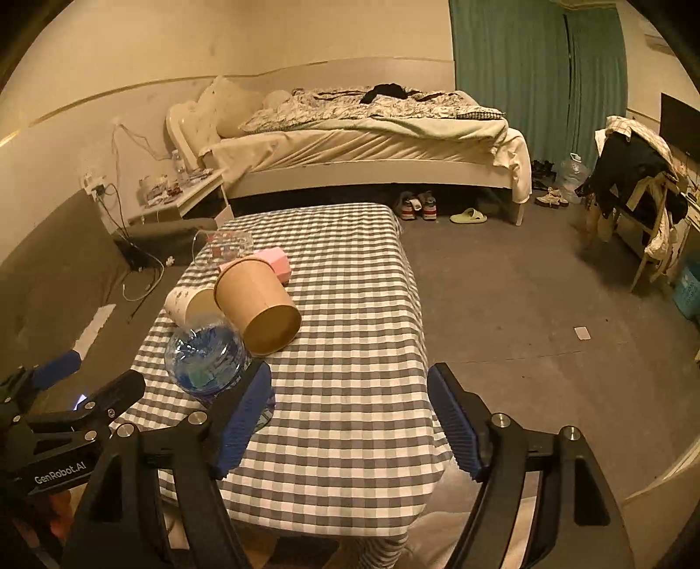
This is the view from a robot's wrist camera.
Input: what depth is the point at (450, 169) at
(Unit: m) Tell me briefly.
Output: The distance between the lens and the point at (450, 169) is 1.298 m.
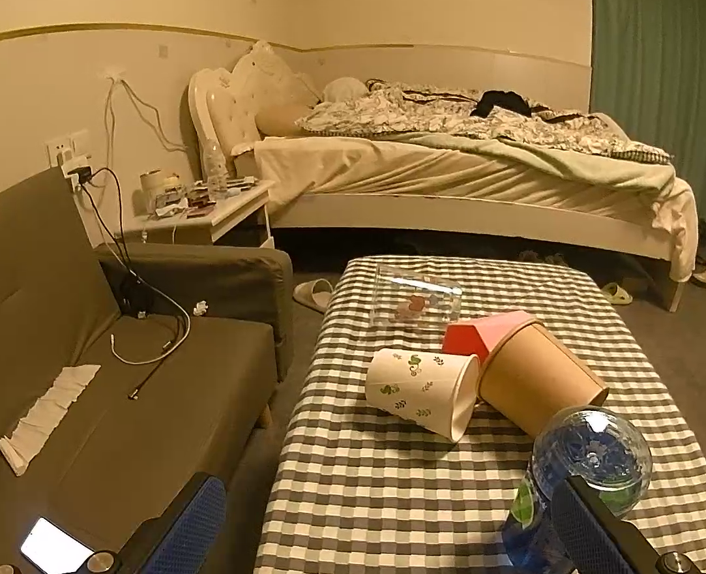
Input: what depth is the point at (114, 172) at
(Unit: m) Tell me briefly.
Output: The distance between the lens and the point at (114, 172) is 1.118 m.
